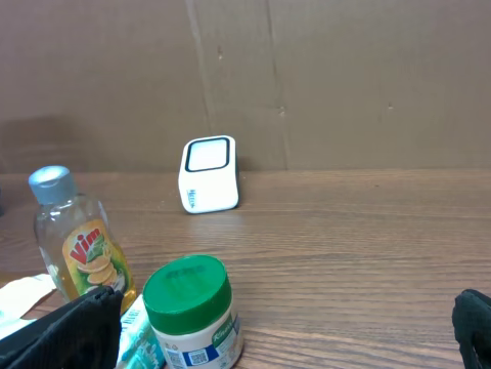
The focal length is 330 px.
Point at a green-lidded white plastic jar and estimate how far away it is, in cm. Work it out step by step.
Position in the image: (188, 293)
Edges: (152, 326), (232, 305)
Apparent size = √((232 − 152)² + (326 − 305)²) = 83 px
Physical size ≈ 6.0 cm
Depth = focal length × physical size ÷ apparent size = 330 × 6.0 ÷ 83 = 23.9 cm
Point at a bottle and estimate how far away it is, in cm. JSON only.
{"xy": [79, 247], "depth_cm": 30.4}
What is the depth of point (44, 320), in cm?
7.1
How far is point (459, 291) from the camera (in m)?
0.333
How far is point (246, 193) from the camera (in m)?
0.584
